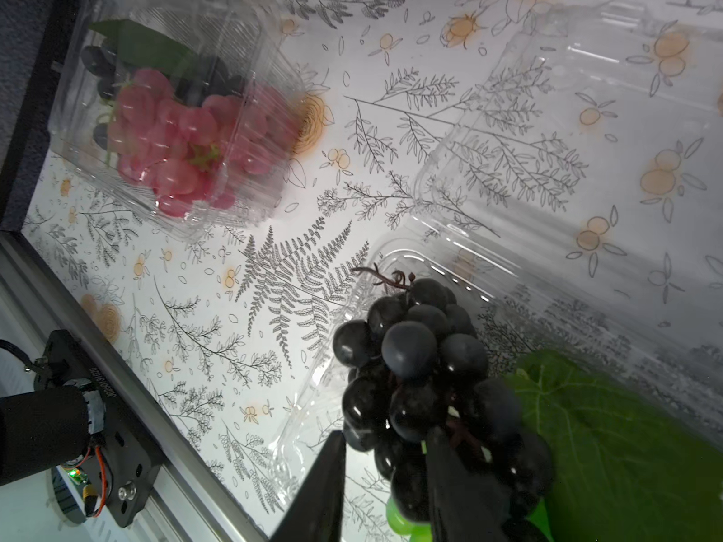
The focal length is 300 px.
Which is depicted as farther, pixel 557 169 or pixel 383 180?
pixel 383 180

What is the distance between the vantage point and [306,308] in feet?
0.693

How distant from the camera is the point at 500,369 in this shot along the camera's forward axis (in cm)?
15.4

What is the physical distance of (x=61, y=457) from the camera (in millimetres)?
272

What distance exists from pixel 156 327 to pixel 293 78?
22.6cm

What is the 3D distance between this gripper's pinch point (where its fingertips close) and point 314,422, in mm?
120

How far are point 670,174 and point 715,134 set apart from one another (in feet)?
0.072

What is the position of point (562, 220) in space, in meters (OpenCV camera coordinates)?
(0.102, -0.024, 0.147)

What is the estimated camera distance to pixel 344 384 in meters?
0.194

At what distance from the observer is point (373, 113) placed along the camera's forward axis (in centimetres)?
20.1

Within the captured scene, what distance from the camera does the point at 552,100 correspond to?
0.154 m

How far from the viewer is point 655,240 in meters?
0.130

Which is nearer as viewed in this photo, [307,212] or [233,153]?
[233,153]

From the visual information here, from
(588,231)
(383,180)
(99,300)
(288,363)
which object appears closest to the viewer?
(588,231)

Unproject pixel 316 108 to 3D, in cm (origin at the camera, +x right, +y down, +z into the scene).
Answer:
(-3.2, -10.9, 22.2)

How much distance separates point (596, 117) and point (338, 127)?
0.495 feet

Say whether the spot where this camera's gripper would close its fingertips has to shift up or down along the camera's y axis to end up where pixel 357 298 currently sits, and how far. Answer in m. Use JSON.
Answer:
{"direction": "up", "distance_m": 0.035}

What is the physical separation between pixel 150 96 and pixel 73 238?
10.23 inches

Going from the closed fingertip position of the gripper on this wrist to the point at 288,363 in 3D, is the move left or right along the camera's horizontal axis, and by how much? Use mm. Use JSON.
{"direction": "left", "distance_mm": 57}

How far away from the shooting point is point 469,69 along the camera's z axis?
6.88 inches

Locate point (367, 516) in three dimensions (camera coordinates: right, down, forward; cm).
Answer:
(0.4, 13.7, 18.0)

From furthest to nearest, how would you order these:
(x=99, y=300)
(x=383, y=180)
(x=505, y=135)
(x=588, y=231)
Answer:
1. (x=99, y=300)
2. (x=383, y=180)
3. (x=505, y=135)
4. (x=588, y=231)

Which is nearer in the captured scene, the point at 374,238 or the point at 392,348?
the point at 392,348

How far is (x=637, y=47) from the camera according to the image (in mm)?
139

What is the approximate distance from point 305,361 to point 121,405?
0.666 feet

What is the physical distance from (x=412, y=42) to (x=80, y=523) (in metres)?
0.480

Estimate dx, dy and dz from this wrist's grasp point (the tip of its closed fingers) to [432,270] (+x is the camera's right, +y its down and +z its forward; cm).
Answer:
(3.5, -5.1, 8.0)
